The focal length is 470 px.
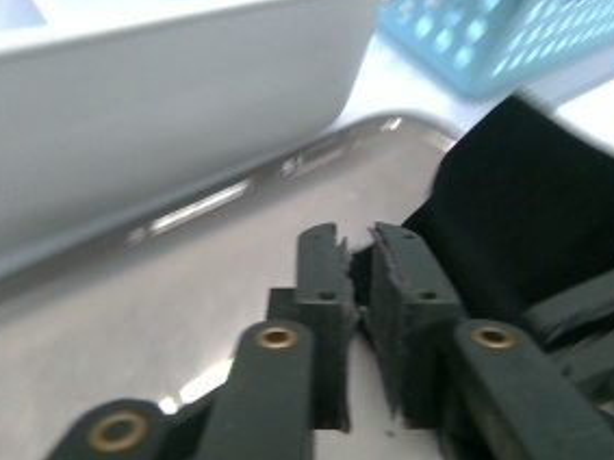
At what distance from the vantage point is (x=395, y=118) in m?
0.234

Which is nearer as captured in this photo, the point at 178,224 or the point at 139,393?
the point at 139,393

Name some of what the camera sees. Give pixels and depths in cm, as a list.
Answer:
- metal tray [118, 335]: 14.8 cm

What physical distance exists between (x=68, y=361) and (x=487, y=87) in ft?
0.775

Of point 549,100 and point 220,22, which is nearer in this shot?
point 220,22

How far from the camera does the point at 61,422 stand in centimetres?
13.0

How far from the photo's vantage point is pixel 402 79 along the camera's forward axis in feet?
0.858

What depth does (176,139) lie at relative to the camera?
0.161 meters

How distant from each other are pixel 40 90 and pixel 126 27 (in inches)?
1.04

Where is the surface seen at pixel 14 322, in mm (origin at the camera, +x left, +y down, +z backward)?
(90, 28, -144)

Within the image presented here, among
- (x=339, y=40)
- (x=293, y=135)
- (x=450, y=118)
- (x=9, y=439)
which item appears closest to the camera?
(x=9, y=439)

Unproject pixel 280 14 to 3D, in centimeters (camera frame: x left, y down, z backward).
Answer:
(0.8, -6.6, -14.4)

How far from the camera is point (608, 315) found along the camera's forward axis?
0.111 meters

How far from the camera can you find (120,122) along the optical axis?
0.140 m

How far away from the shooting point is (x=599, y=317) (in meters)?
0.109

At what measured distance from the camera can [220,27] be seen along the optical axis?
0.134 m

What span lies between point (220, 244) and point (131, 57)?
73 millimetres

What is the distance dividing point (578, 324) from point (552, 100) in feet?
0.674
